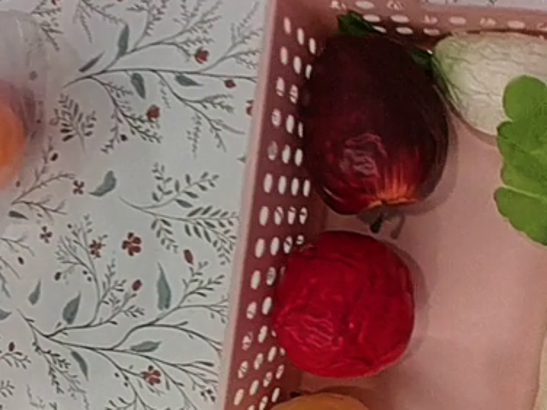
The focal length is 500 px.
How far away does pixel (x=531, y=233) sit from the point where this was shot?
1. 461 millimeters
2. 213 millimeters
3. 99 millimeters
2
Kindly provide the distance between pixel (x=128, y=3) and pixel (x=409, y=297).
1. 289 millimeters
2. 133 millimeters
1
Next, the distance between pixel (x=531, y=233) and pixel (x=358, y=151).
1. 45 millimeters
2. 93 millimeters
2
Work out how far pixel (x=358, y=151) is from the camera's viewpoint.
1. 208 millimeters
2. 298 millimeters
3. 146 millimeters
1
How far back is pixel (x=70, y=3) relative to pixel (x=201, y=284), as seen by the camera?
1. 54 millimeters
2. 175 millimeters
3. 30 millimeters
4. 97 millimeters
1
